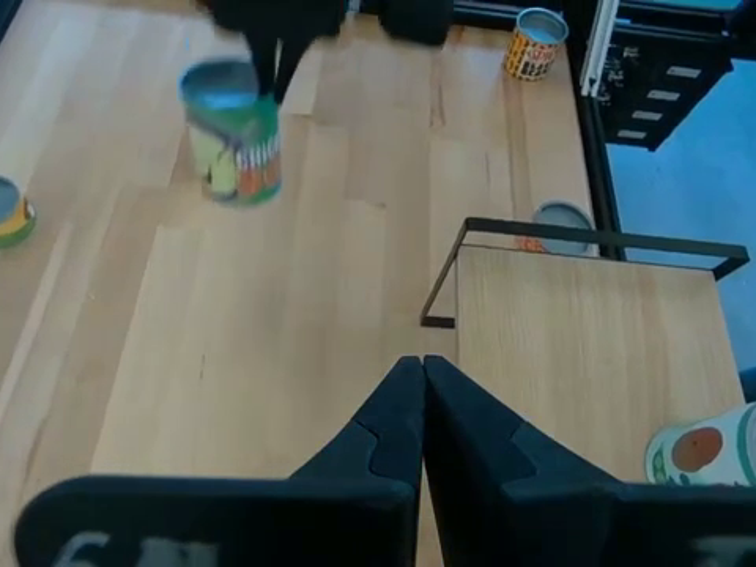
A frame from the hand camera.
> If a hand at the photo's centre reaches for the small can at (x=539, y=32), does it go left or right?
right
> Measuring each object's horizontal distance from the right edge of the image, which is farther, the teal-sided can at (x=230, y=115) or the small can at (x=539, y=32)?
the teal-sided can
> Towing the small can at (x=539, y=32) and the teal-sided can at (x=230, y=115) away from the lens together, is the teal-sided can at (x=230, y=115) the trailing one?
yes
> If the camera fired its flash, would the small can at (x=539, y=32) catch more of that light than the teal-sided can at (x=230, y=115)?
no
